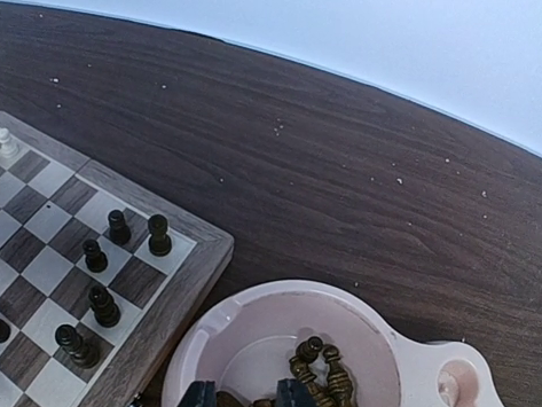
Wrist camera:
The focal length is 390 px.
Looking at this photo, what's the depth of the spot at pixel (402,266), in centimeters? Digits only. 32.5
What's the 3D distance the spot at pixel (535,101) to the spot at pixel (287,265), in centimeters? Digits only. 44.0
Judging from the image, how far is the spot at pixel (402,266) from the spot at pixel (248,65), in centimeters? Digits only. 31.1
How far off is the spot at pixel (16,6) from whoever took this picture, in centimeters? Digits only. 52.3
